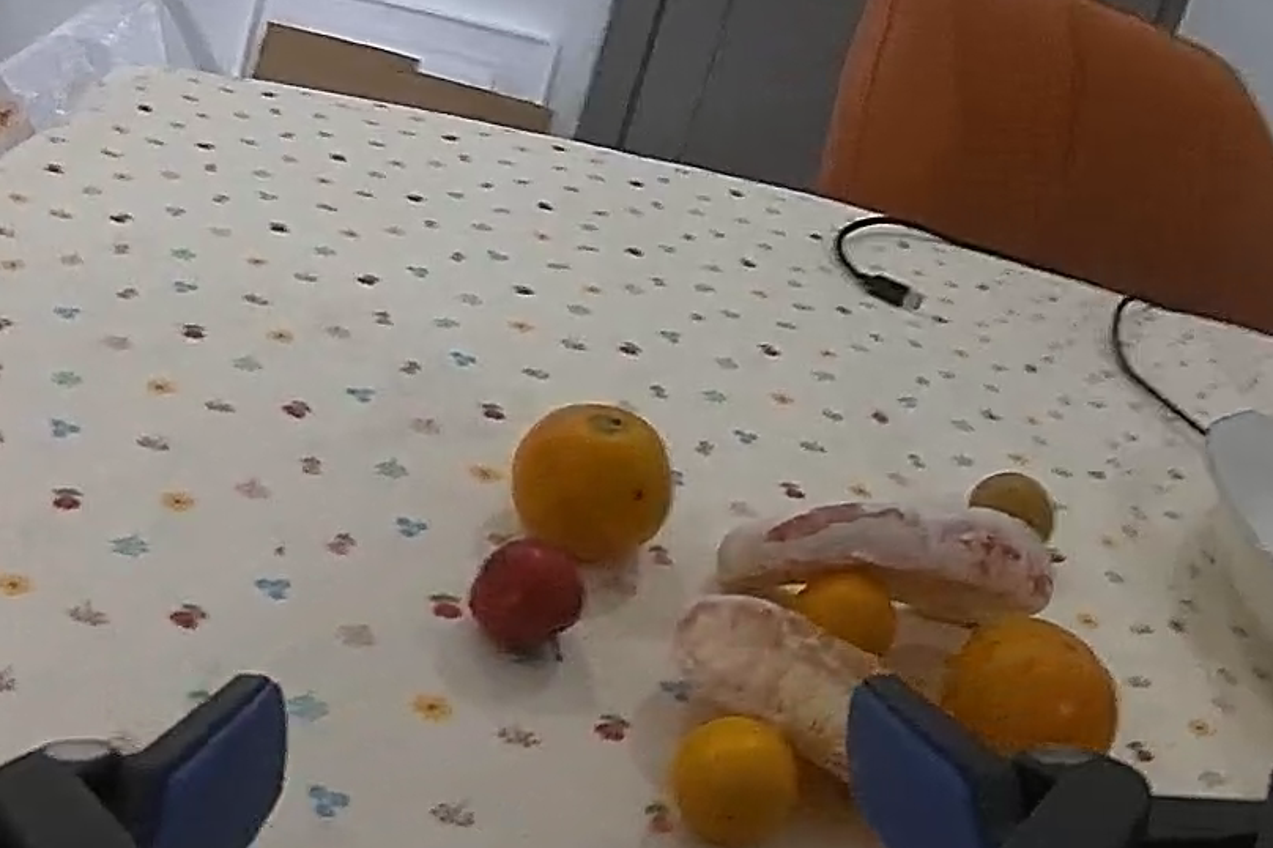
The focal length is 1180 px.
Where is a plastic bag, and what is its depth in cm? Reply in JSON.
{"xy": [117, 30], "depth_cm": 149.5}
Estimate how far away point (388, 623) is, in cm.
24.5
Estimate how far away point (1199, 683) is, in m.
0.301
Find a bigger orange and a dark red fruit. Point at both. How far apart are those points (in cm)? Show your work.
Bigger orange: pixel (590, 484), depth ≈ 26.8 cm
Dark red fruit: pixel (528, 591), depth ≈ 24.0 cm
Difference in the image plane ≈ 2.4 cm
Depth difference = 26.8 − 24.0 = 2.8 cm
Distance = √(difference in the image plane² + depth difference²) = √(2.4² + 2.8²) = 3.7 cm
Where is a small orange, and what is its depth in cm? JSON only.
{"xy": [1028, 684], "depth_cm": 23.2}
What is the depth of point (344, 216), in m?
0.425
